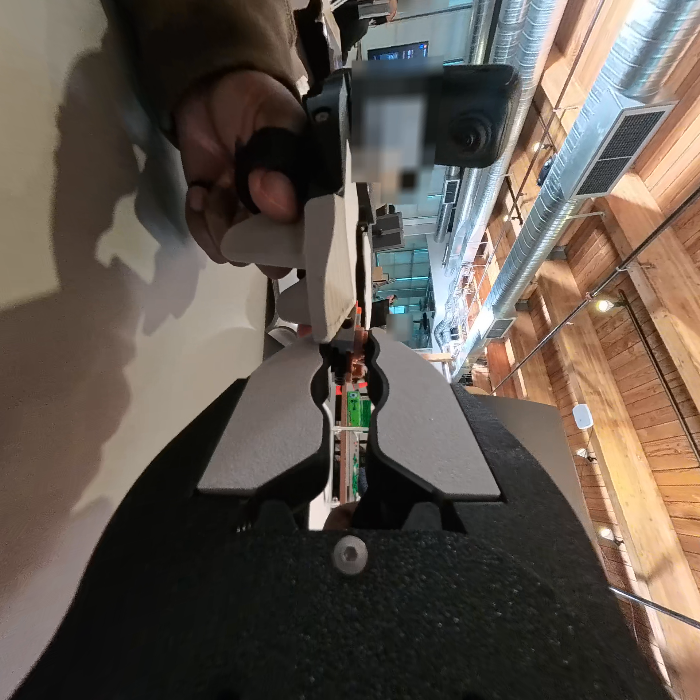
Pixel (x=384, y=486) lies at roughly 7.3 cm from the camera.
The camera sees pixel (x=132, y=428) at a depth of 15.4 cm.
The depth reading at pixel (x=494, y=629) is 4.3 cm.
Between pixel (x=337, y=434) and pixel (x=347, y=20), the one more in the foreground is pixel (x=337, y=434).
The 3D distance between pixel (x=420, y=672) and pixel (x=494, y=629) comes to 1.2 cm.
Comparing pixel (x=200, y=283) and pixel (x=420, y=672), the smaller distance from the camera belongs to pixel (x=420, y=672).
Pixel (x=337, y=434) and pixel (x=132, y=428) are 183.6 cm apart.
